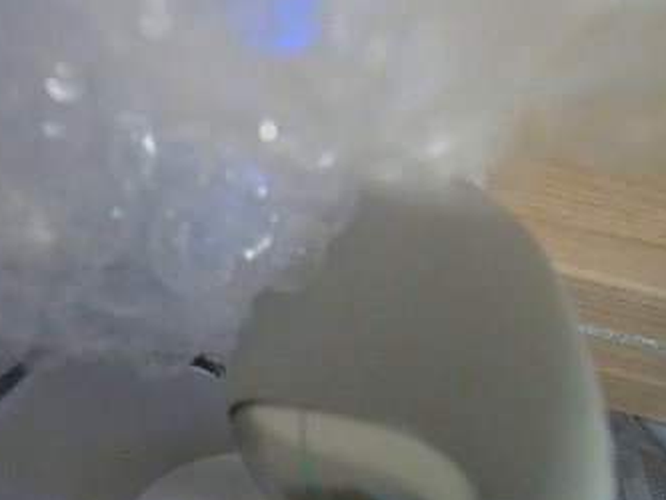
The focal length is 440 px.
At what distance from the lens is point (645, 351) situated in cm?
38.2

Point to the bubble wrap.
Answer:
(87, 127)

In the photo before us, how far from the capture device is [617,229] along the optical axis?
222 mm

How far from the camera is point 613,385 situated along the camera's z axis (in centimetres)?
51.3

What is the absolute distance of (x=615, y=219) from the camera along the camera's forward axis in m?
0.21
